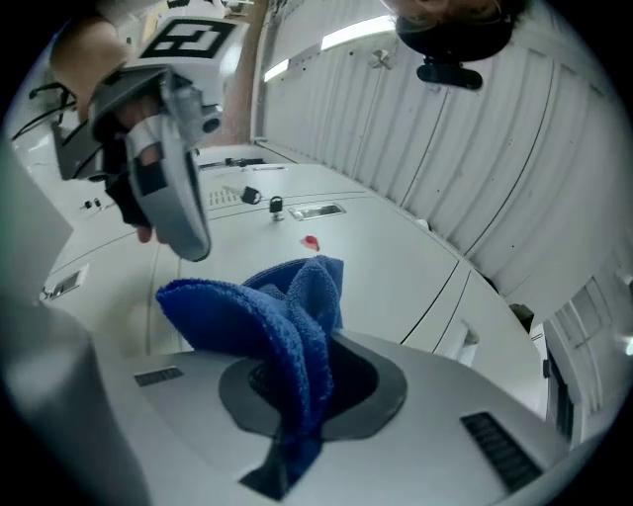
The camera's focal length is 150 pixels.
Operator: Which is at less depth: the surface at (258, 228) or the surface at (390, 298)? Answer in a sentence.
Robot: The surface at (390, 298) is nearer the lens.
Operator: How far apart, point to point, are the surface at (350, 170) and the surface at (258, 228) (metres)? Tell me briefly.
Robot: Roughly 1.91 meters.
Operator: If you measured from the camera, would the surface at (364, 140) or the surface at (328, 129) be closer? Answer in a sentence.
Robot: The surface at (364, 140) is in front.
